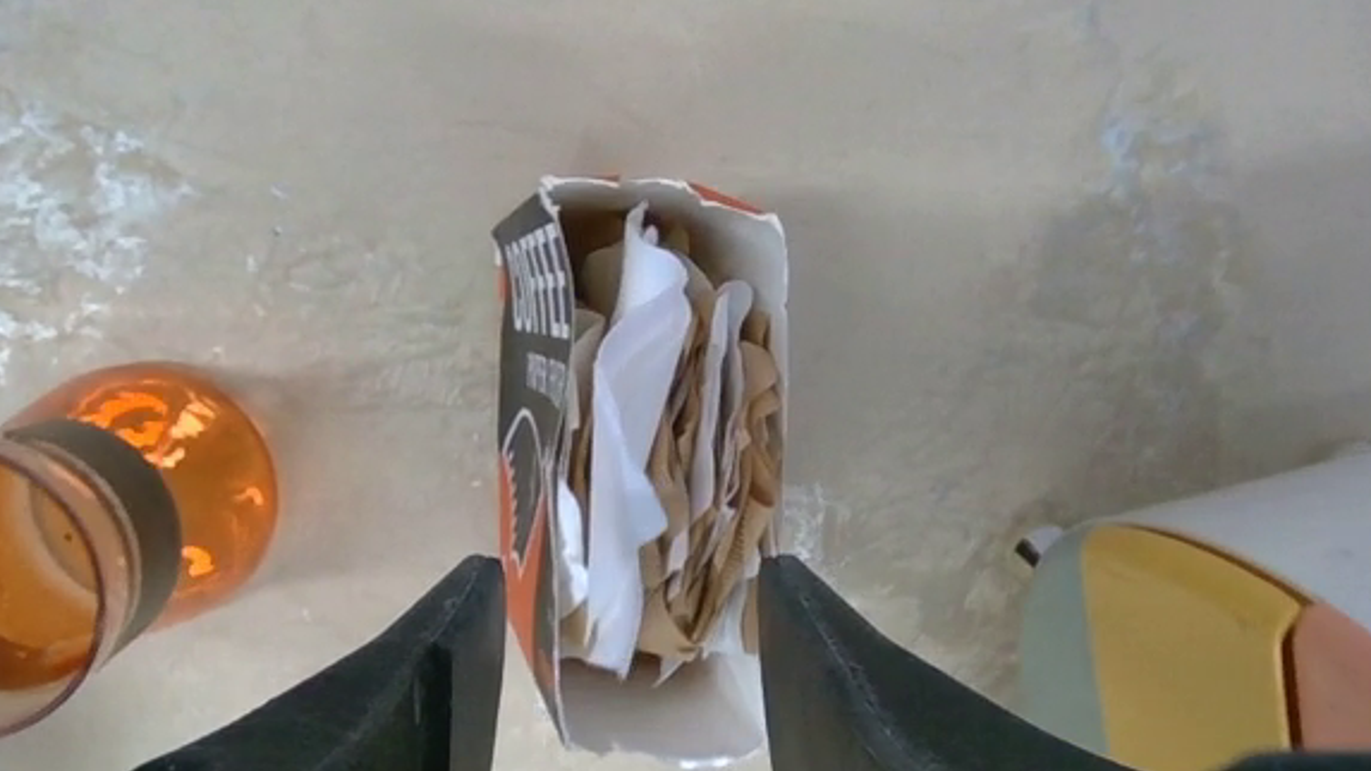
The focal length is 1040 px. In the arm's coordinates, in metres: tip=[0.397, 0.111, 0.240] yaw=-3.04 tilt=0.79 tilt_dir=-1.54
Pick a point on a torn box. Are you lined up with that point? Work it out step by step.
Torn box: pixel (647, 264)
Spot straight below the gripper: (609, 500)
Gap right in the picture ≈ 0.008 m
Gap up in the picture ≈ 0.050 m
Picture right, in the arm's axes = (cos(yaw), sin(yaw)) = (cos(-3.04), sin(-3.04)) = (-0.995, -0.101)
Picture up, in the arm's axes = (-sin(yaw), cos(yaw)) = (0.101, -0.995)
Move = gap right × picture right + gap up × picture up = 0.008 × (-0.995, -0.101) + 0.050 × (0.101, -0.995) = (-0.003, -0.051) m
Goal = tip + move = (0.397, 0.111) + (-0.003, -0.051) = (0.394, 0.060) m
Distance to move = √((-0.003)² + (-0.051)²) = 0.051 m
Lined up (within 0.02 m)? 0.051 ≥ 0.02, so no
